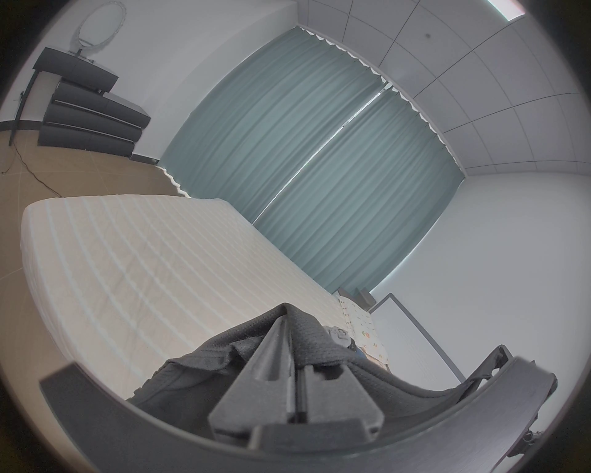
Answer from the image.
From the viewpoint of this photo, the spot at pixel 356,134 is 154 cm away.
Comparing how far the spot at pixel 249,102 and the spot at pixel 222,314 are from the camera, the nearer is the spot at pixel 222,314.
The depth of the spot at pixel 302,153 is 161 cm.
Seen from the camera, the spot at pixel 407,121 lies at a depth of 146 cm.
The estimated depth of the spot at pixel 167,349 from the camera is 27 cm.
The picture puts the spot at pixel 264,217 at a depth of 177 cm.
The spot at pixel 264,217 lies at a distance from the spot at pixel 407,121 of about 216 cm.
